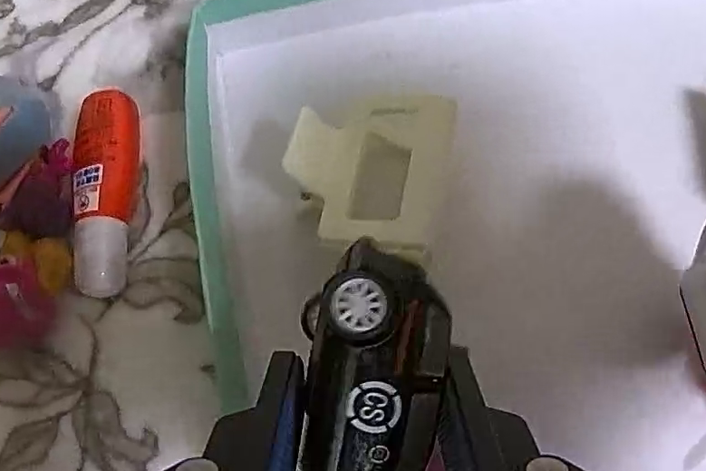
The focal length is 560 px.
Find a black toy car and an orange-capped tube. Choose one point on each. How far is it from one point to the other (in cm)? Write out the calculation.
Black toy car: pixel (377, 324), depth ≈ 10.0 cm
Orange-capped tube: pixel (105, 140), depth ≈ 18.0 cm
Difference across the image ≈ 10.5 cm
Depth difference = 18.0 − 10.0 = 8.0 cm
Straight-line distance = √(difference across the image² + depth difference²) = √(10.5² + 8.0²) = 13.2 cm
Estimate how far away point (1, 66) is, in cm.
21.9
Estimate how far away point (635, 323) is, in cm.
16.7
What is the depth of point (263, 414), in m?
0.094
